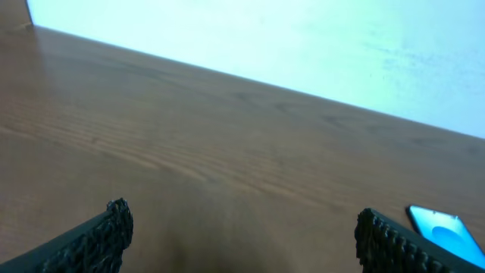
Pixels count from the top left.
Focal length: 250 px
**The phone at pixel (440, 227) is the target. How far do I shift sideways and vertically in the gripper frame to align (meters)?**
Right 0.26 m, down 0.17 m.

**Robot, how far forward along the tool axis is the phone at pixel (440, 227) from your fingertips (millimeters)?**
163 mm.

